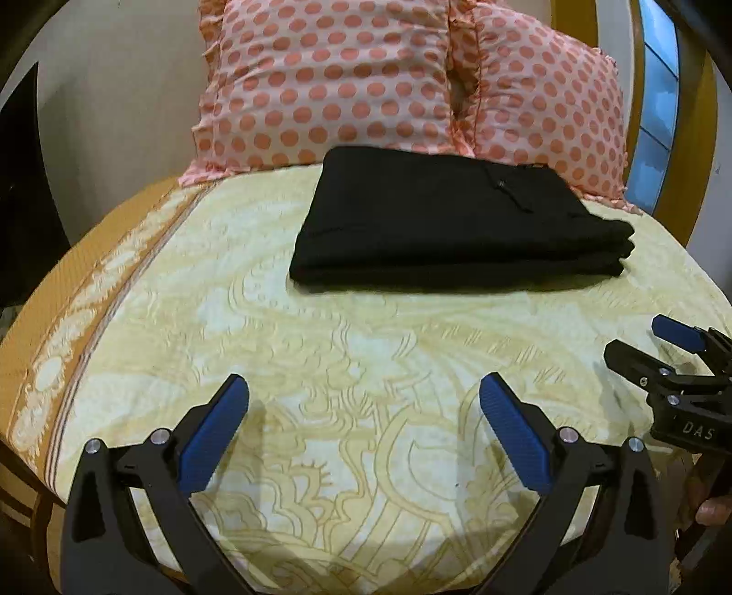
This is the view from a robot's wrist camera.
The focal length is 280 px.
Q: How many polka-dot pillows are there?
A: Two pillows
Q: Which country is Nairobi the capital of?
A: Kenya
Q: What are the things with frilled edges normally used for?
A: They are normally used for resting your head on in bed.
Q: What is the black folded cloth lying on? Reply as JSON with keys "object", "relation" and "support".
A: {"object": "black folded cloth", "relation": "on", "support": "bed"}
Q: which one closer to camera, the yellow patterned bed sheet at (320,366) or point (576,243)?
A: The yellow patterned bed sheet at (320,366)
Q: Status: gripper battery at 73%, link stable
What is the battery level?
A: The gripper battery is at 73%.
